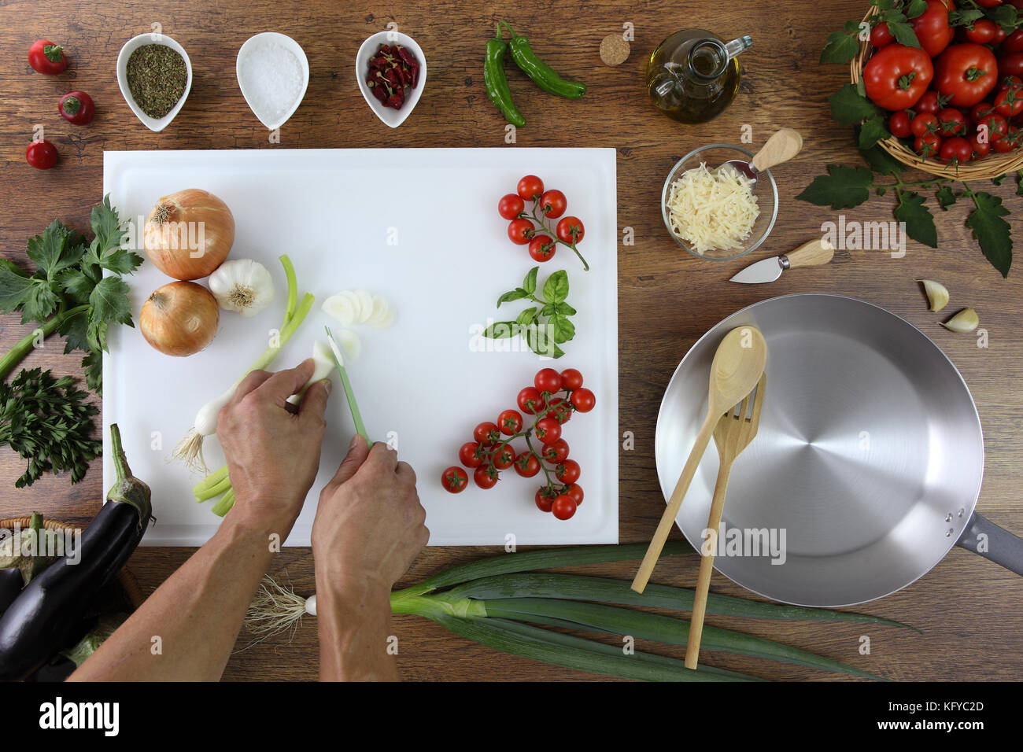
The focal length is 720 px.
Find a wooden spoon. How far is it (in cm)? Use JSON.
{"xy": [720, 398], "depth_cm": 63.4}
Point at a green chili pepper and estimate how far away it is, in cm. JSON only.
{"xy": [500, 80], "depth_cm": 66.6}
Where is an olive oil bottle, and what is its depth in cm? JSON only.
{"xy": [695, 75], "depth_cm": 62.8}
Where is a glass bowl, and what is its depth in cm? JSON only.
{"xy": [759, 191], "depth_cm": 67.0}
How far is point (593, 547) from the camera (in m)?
0.678
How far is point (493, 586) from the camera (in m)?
0.669
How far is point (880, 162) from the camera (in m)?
0.675
